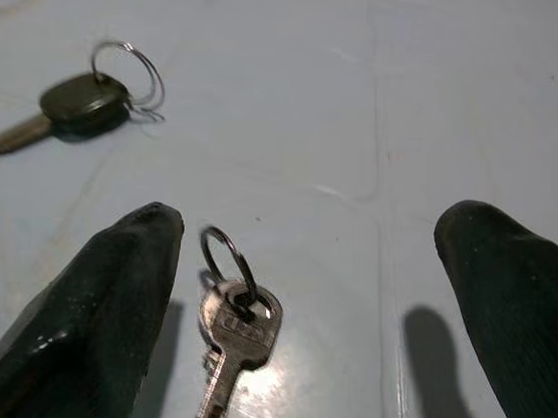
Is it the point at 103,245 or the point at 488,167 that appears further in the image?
the point at 488,167

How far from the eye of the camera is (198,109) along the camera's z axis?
18.4 cm

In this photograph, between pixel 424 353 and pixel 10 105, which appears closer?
pixel 424 353

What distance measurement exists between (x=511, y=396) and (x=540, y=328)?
0.017 metres

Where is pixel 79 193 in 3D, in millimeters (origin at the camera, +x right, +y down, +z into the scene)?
(-71, -5, 145)

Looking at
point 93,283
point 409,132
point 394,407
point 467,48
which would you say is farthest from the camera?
point 467,48

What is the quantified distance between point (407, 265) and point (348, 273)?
2.1cm

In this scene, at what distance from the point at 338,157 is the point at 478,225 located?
9.1cm

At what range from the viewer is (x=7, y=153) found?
15.4cm

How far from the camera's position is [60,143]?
0.527ft

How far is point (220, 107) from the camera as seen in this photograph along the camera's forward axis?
0.187 m

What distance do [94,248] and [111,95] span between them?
0.114 meters

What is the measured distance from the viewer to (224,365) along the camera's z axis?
109mm

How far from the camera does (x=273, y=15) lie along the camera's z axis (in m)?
0.256

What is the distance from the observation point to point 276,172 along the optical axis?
0.163 meters

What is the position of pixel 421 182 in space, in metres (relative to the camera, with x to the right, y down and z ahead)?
(0.058, -0.011, 0.167)

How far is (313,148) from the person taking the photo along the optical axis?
174mm

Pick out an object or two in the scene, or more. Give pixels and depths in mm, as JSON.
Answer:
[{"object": "black-headed key", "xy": [81, 107], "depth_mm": 161}, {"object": "small silver key", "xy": [235, 329], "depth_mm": 115}]
